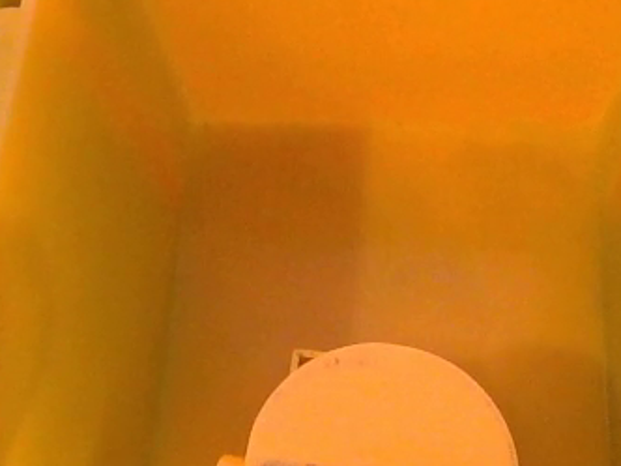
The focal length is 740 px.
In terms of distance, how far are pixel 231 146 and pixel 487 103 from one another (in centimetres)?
6.1

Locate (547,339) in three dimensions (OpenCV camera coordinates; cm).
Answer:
(5.2, 2.4, 15.9)

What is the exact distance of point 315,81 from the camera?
0.169 meters

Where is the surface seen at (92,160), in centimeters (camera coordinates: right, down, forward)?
(-3.8, -1.3, 13.3)

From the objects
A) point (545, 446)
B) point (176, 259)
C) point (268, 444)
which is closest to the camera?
point (268, 444)

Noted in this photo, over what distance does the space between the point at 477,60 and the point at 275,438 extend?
9.9 centimetres

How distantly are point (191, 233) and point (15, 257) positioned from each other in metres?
0.068

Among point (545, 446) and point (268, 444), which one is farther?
point (545, 446)

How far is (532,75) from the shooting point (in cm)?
16.1

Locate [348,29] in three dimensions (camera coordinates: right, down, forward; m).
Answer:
(0.008, -0.042, 0.155)

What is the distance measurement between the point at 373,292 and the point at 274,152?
42mm

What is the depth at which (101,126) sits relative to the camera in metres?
0.136

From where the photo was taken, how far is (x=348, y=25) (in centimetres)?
15.4

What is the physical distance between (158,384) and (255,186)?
0.051 metres

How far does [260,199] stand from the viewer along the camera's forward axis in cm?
17.6

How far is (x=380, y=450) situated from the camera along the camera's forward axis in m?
0.092

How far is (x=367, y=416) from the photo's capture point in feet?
0.307

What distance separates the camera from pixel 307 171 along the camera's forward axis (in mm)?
178

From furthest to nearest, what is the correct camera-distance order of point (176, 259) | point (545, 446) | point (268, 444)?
point (176, 259), point (545, 446), point (268, 444)

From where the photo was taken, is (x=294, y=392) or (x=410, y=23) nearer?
(x=294, y=392)

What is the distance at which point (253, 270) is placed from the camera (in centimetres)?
17.1

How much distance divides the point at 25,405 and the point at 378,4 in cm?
9.9
